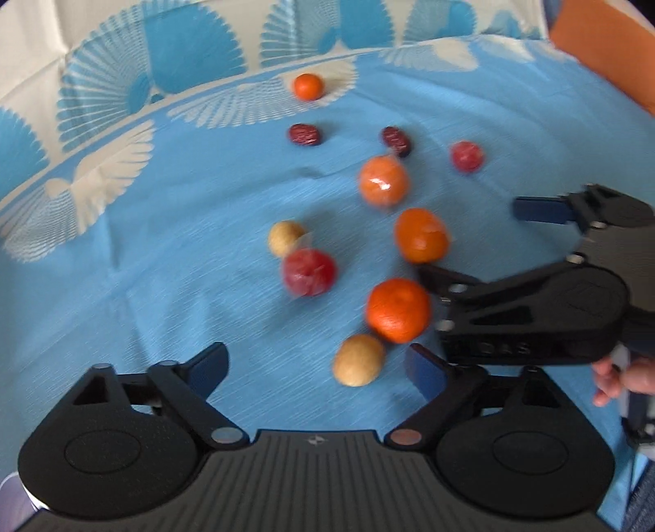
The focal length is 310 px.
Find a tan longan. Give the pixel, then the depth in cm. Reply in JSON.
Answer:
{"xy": [358, 360], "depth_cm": 14.5}

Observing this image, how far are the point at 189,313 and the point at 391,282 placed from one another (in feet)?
0.42

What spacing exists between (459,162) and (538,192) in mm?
85

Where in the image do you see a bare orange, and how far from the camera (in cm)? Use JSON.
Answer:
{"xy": [398, 310], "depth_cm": 15.3}

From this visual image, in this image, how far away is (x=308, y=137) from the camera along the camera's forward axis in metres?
0.26

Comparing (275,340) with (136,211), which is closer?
(275,340)

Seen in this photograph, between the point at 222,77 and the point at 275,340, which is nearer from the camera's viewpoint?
the point at 275,340

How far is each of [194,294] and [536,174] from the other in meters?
0.32

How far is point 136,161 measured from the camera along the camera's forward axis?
0.28 meters

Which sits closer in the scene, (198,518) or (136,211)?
(198,518)

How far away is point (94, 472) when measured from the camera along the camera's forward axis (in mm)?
38

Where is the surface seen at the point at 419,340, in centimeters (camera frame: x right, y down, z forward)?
(5.7, 3.8, 16.4)

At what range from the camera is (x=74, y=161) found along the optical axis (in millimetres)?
281

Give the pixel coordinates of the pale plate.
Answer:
(12, 497)

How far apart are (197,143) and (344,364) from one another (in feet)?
0.89

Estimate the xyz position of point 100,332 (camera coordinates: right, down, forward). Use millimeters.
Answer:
(-160, 43, 178)

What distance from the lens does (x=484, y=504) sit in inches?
1.41

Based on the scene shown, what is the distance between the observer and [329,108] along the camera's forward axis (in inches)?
11.93

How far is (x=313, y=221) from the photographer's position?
21.5 cm

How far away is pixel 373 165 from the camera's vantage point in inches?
8.20
